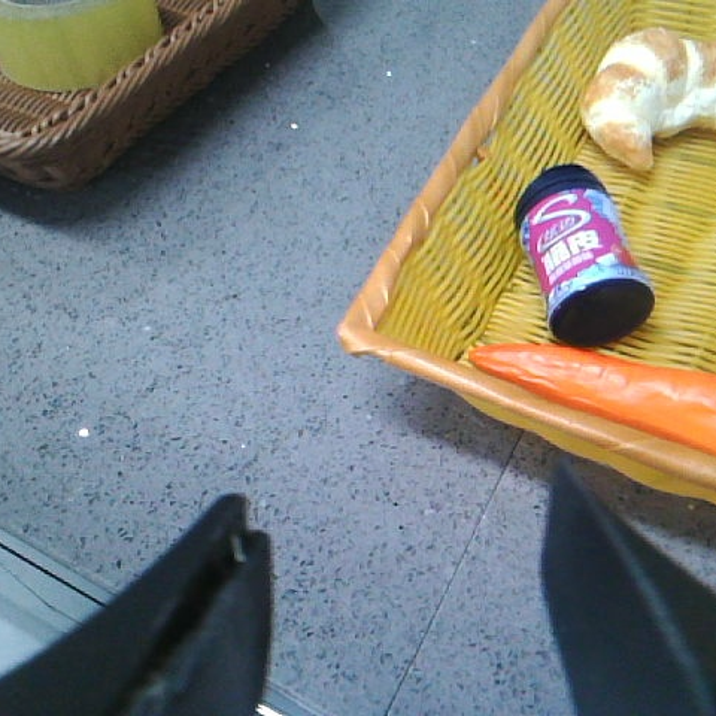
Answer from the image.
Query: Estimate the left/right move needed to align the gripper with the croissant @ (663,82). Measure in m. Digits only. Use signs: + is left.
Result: -0.148
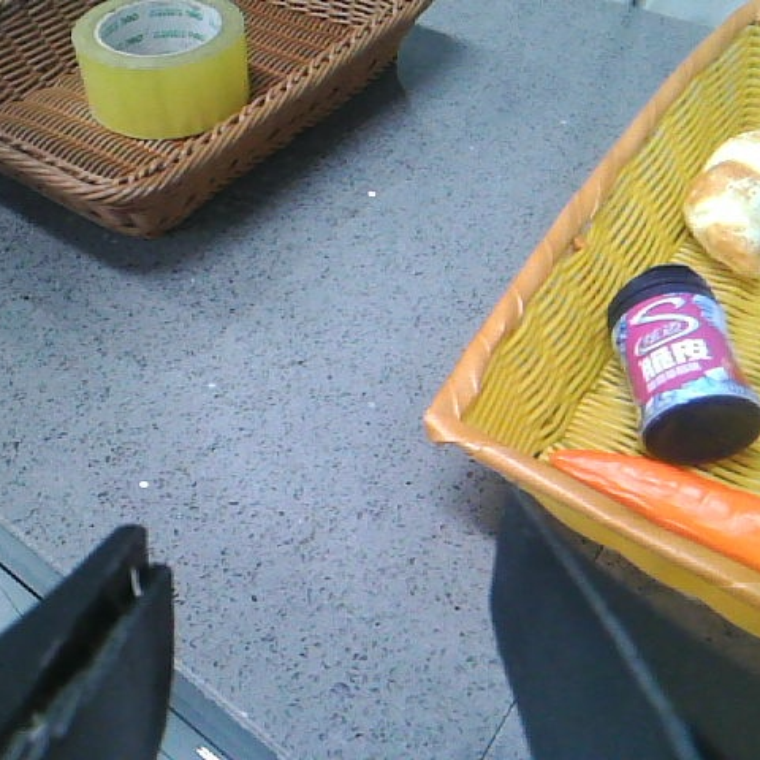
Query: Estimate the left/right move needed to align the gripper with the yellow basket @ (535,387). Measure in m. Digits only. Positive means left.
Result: -0.093
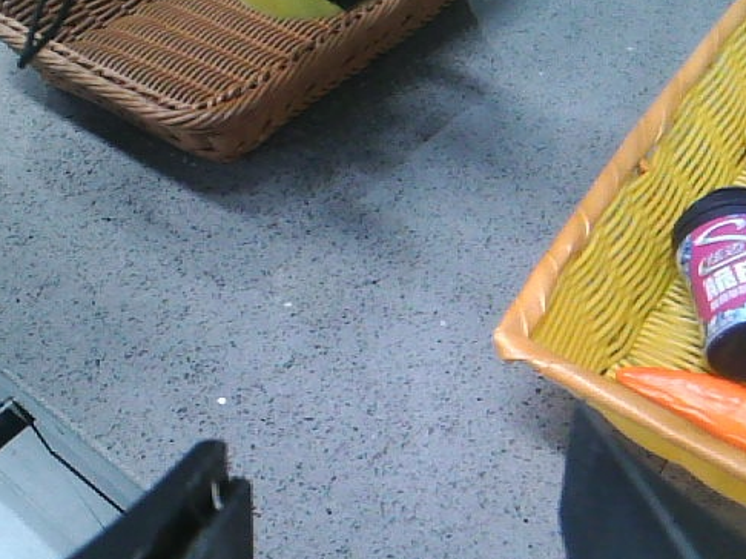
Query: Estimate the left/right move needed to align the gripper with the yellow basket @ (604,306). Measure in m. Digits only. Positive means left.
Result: -0.093
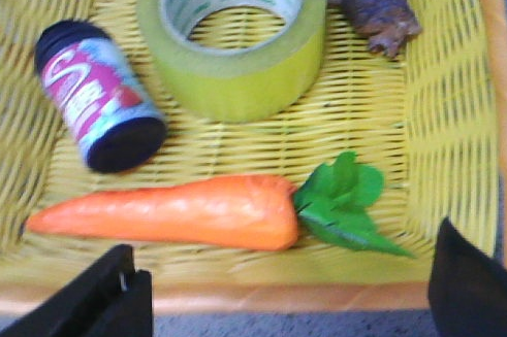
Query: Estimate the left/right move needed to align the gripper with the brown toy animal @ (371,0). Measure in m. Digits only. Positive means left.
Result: -0.054
